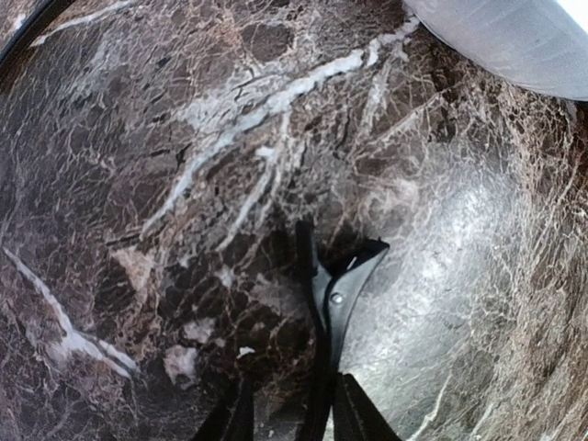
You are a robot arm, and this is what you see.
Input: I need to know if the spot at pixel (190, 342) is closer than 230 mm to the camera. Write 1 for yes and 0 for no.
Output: 1
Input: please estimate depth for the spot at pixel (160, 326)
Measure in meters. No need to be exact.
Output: 0.09 m
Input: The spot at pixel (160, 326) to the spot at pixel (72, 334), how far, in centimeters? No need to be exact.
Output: 4 cm
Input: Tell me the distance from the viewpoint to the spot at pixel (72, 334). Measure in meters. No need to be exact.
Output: 0.09 m
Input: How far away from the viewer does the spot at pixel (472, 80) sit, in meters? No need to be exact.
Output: 0.10 m
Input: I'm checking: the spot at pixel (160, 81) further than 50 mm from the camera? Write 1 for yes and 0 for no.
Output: 1
